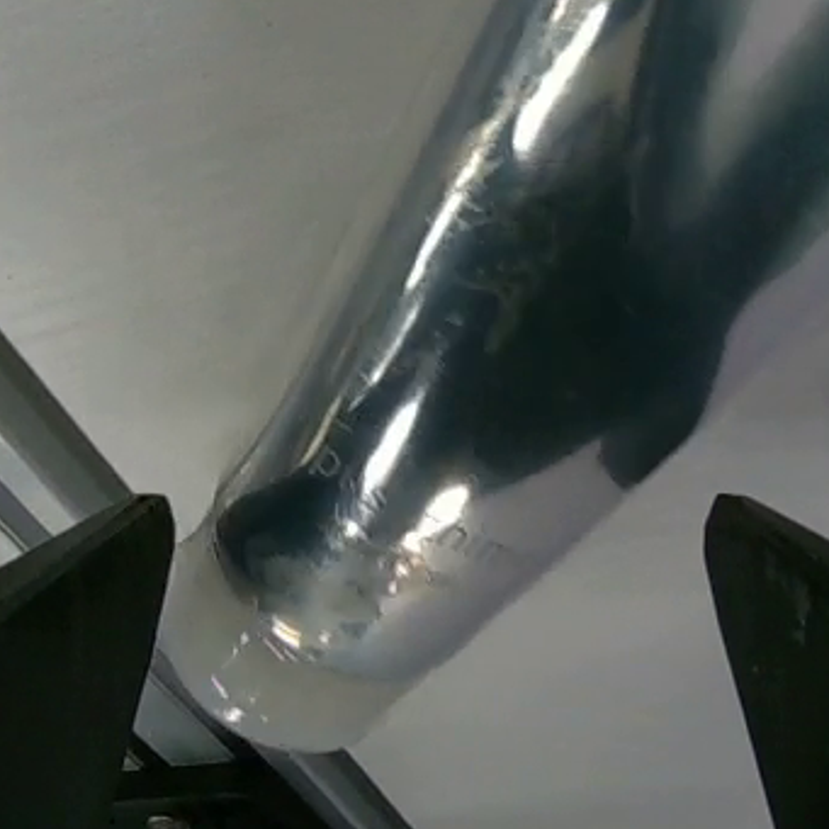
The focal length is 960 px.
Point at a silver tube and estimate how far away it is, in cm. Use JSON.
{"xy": [784, 6], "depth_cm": 9.6}
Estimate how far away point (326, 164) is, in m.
0.139
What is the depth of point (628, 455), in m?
0.126
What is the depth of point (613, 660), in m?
0.226
